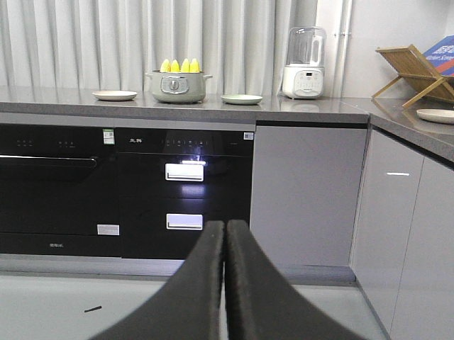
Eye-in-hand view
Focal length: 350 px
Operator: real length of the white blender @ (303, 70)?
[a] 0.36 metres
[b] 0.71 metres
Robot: [a] 0.36 metres
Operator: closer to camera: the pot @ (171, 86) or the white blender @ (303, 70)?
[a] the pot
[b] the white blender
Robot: [a] the pot
